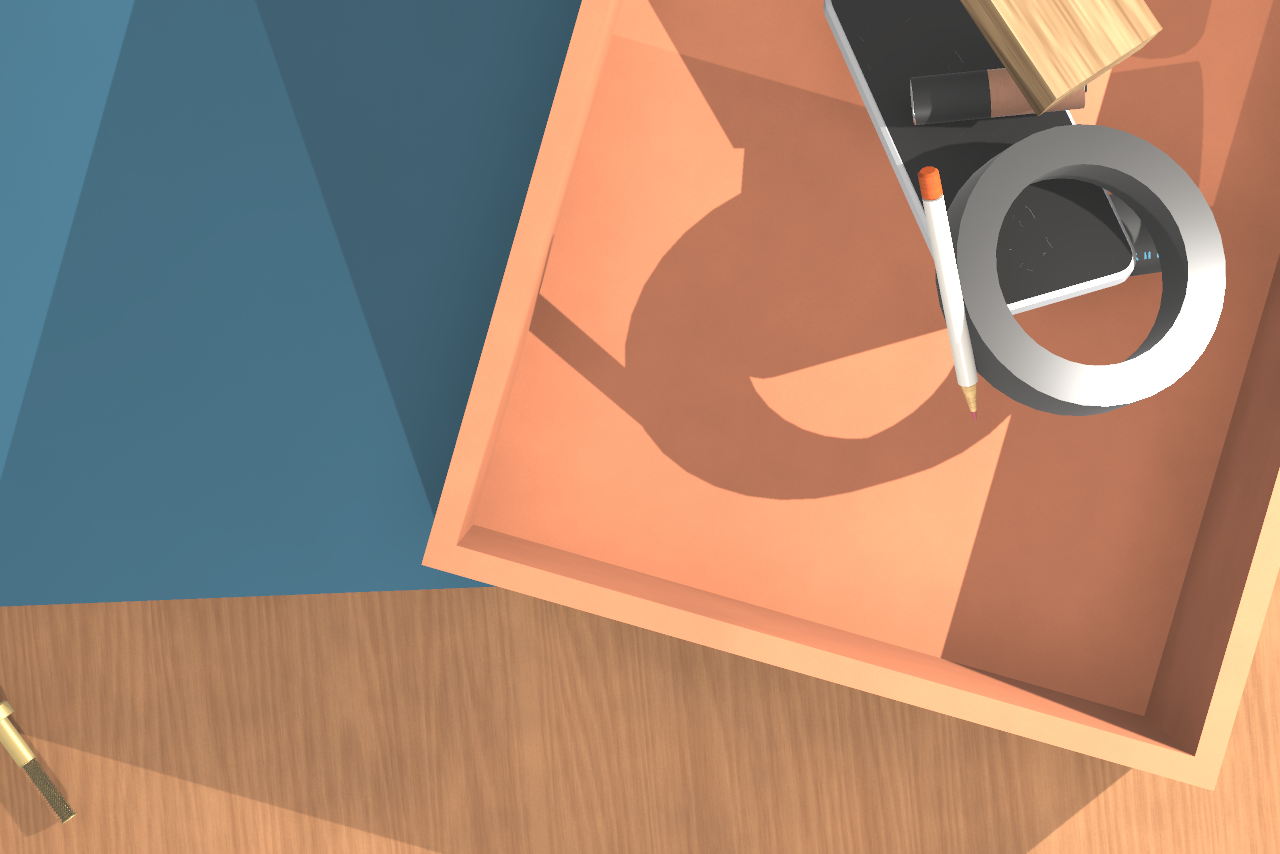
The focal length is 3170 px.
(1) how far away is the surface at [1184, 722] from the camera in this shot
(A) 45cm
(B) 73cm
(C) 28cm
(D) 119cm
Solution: D
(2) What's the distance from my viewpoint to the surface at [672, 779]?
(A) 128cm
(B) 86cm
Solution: A
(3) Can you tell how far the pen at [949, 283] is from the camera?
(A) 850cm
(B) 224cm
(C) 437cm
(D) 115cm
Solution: D
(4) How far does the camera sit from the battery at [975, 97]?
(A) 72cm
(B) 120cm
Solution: B
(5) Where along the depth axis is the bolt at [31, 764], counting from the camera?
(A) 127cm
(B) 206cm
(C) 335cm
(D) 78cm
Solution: A
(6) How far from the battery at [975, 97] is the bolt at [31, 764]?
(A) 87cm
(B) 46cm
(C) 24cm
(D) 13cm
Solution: B
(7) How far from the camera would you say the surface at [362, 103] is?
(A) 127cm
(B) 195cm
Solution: A
